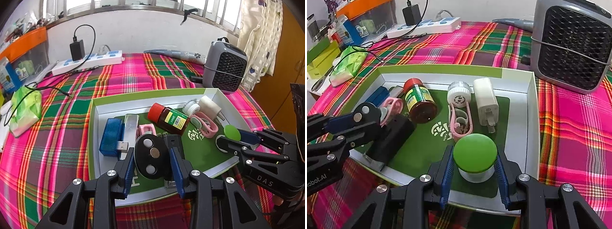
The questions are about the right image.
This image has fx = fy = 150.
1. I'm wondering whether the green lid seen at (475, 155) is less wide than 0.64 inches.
No.
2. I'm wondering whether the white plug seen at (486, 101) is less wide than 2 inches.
Yes.
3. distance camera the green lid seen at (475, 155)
That's 4.1 inches.
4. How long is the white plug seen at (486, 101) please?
Roughly 2.3 inches.
